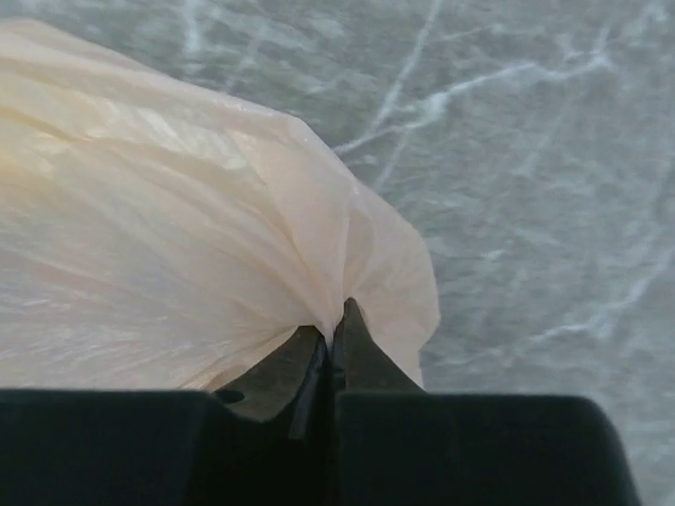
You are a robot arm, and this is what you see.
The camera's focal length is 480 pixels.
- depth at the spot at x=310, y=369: 9.0cm
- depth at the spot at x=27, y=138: 20.7cm
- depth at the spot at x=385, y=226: 27.7cm
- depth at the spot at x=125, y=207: 22.1cm
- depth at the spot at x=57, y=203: 21.4cm
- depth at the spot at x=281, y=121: 25.2cm
